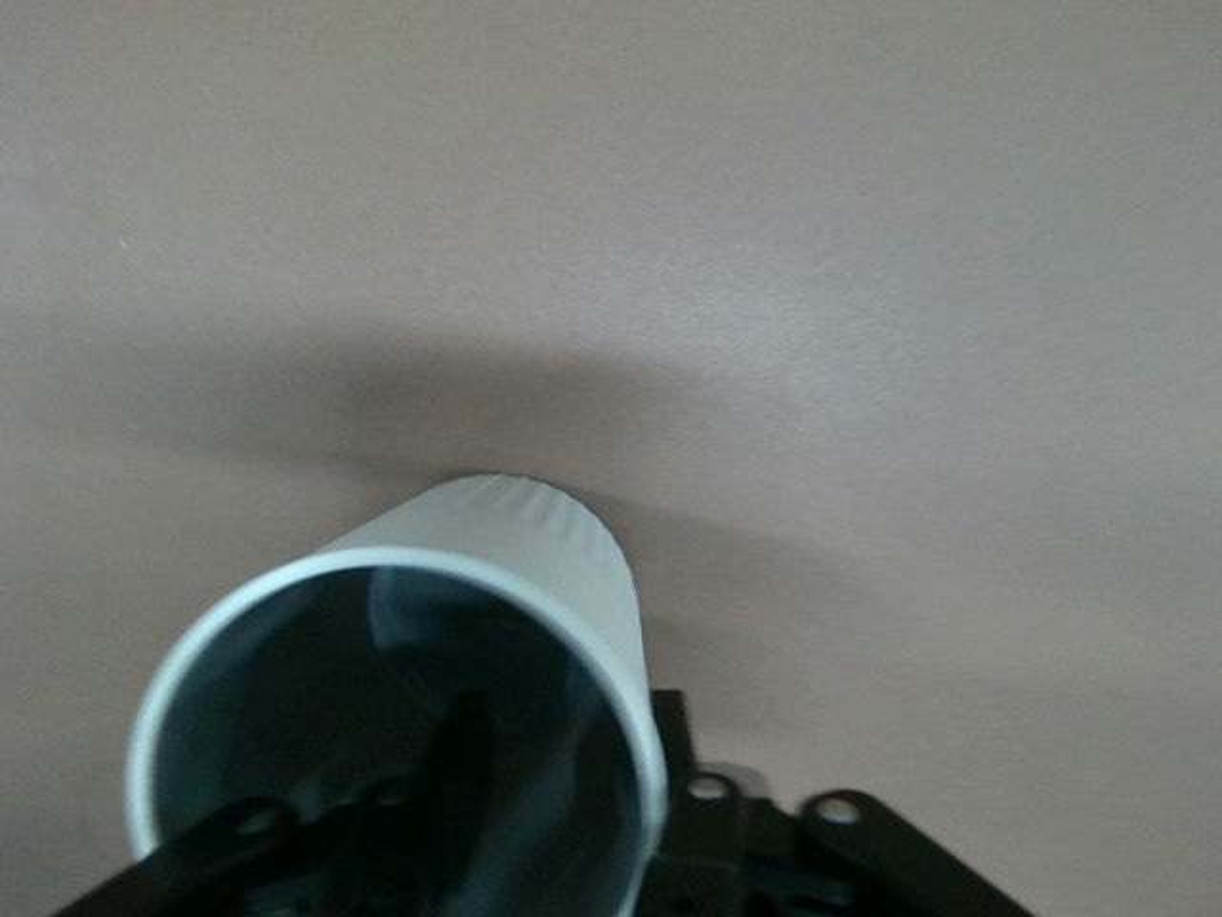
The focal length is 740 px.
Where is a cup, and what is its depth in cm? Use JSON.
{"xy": [308, 688], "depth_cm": 16.3}
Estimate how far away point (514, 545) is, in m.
0.133
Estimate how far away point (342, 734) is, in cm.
17.1
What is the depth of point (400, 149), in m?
0.190
